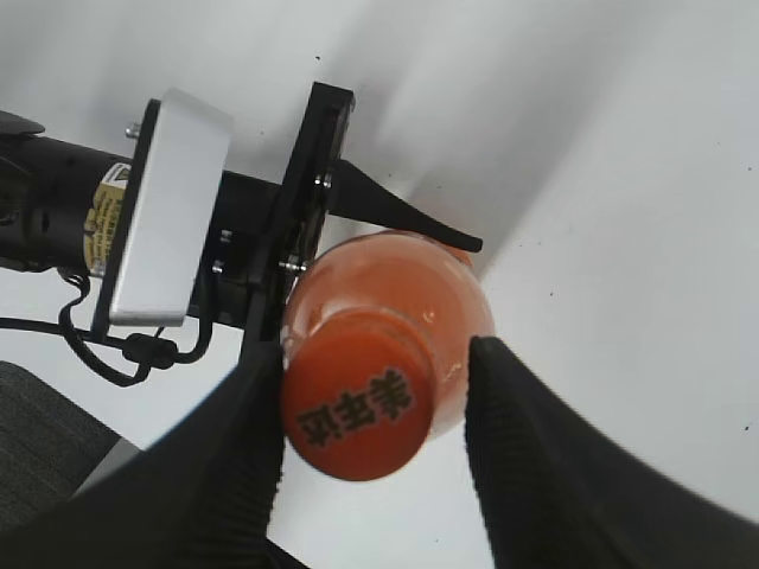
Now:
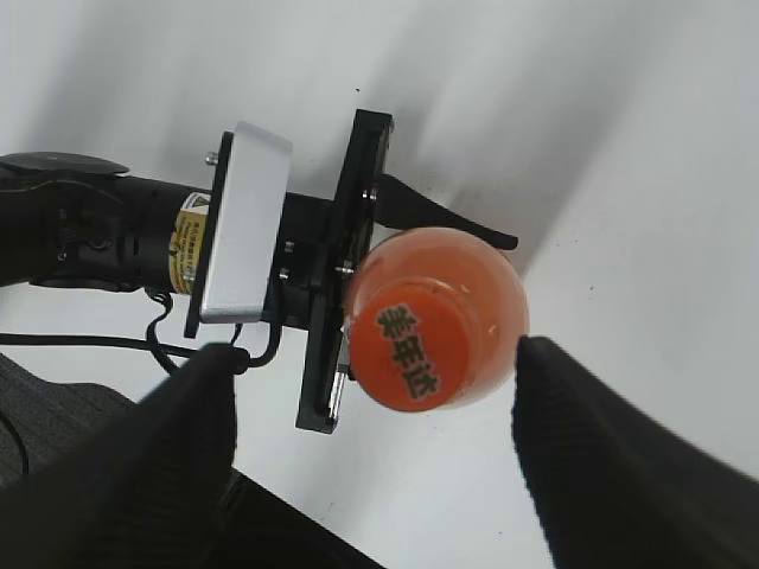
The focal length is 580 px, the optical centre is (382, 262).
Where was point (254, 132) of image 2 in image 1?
[187, 102]
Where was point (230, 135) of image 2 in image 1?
[157, 104]
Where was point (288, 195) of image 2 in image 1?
[228, 176]
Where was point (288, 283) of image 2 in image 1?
[223, 278]
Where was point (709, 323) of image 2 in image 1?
[668, 337]
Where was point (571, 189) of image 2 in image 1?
[539, 187]
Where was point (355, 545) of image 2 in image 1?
[285, 549]
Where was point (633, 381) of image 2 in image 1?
[587, 392]
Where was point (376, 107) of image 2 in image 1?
[336, 81]
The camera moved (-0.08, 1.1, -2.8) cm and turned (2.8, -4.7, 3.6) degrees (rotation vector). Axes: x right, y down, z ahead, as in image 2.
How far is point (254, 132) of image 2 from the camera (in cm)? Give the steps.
In image 1: (187, 102)
Lens distortion: small
Without the rotation = (187, 102) rotated by (-2.8, 4.7, -3.6) degrees = (232, 146)
Shift in x = 232 - 254 = -22 px
Pixels from centre = 232 - 382 = -150 px
Depth = (focal length · move right - pixels from centre · move ahead) / shift = (580 · (-0.08) - (-150) · (-2.8)) / (-22) = (-46.4 - 420) / (-22) = -466.4 / (-22) = 21.2 cm
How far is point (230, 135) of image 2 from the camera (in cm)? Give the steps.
In image 1: (157, 104)
Lens distortion: small
Without the rotation = (157, 104) rotated by (-2.8, 4.7, -3.6) degrees = (204, 150)
Shift in x = 204 - 230 = -26 px
Pixels from centre = 204 - 382 = -178 px
Depth = (focal length · move right - pixels from centre · move ahead) / shift = (580 · (-0.08) - (-178) · (-2.8)) / (-26) = (-46.4 - 498.4) / (-26) = -544.8 / (-26) = 21.0 cm
